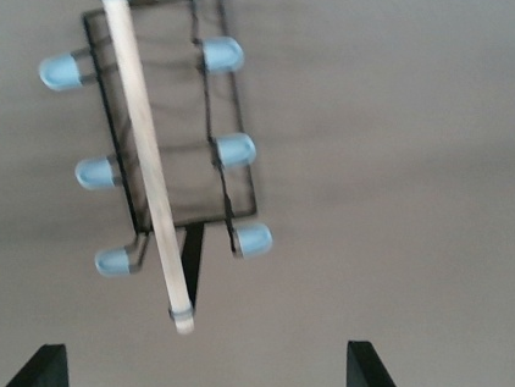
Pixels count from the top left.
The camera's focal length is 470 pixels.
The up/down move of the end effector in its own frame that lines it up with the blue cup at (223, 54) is 127 mm up.
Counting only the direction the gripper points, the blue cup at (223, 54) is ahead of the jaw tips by 164 mm.
